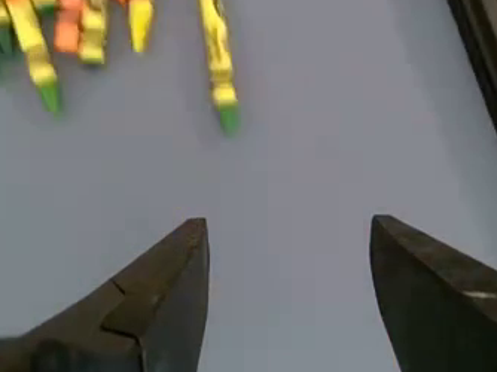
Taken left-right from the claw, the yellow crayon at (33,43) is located 3.2 inches to the left.
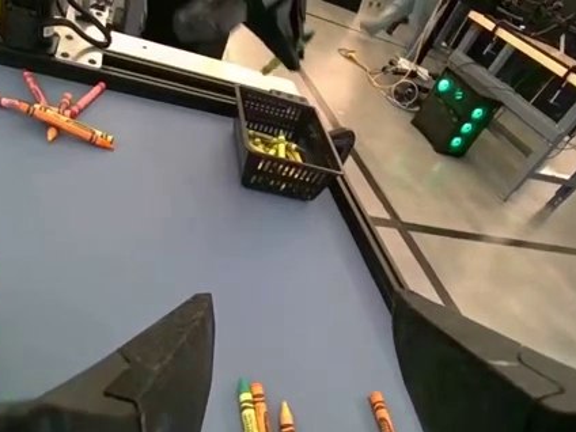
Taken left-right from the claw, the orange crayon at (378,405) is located 3.0 inches to the right.
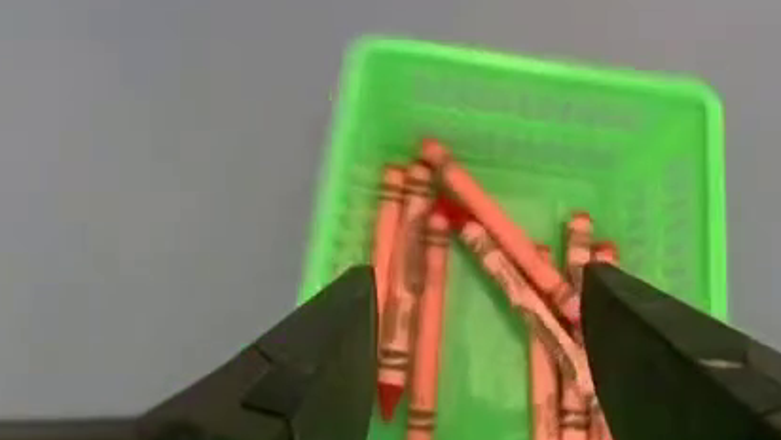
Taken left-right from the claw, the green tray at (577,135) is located 1.7 inches to the right.
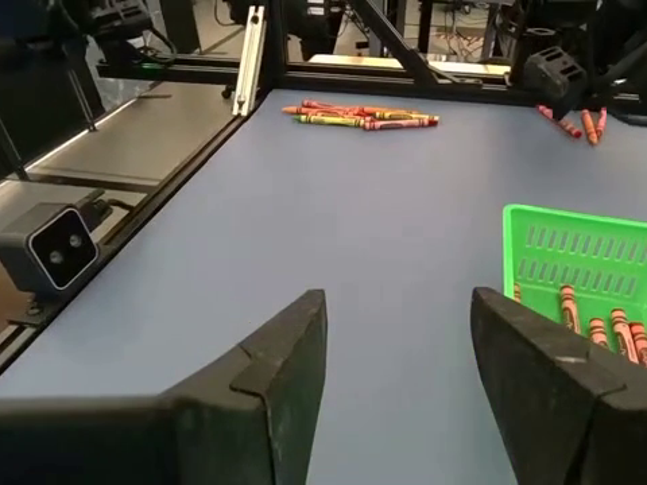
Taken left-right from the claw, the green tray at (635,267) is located 6.7 inches to the right.
